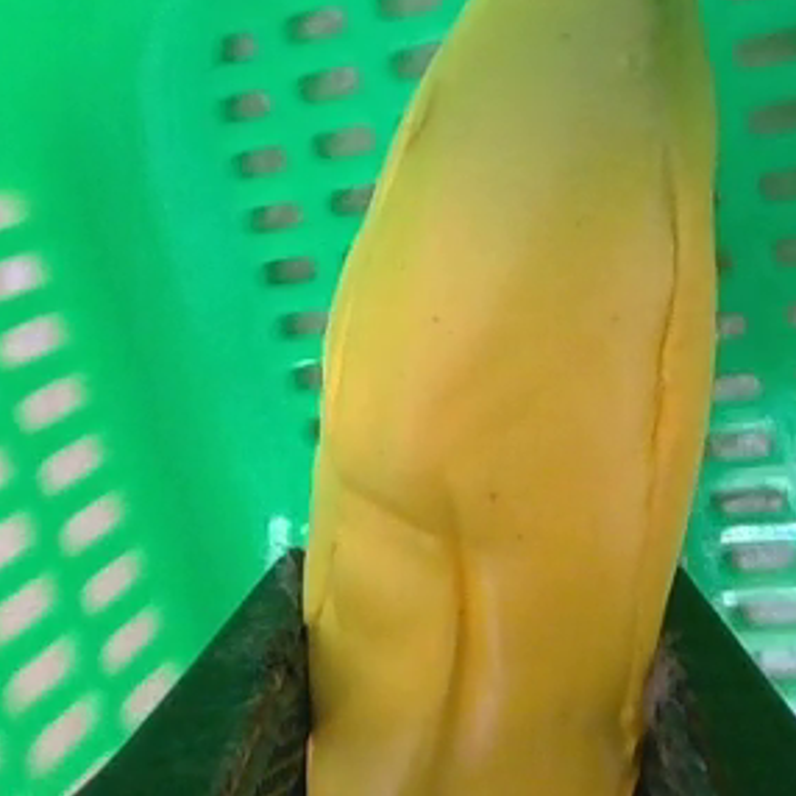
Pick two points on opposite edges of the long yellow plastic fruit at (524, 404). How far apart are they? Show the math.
Actual size ≈ 2.5 cm
Edge pixels: (328, 386), (705, 421)
Apparent size = √((705 - 328)² + (421 - 386)²) = 379 px
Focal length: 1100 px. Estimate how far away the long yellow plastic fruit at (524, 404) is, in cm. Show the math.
Distance from the camera = focal length · actual size / apparent size = 1100 · 2.5 / 379 = 7.3 cm
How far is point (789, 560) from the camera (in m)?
0.12
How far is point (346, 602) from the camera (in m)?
0.07
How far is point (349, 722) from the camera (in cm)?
7.2
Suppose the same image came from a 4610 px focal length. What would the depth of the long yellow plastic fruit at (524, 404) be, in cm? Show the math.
Distance from the camera = focal length · actual size / apparent size = 4610 · 2.5 / 379 = 30.4 cm
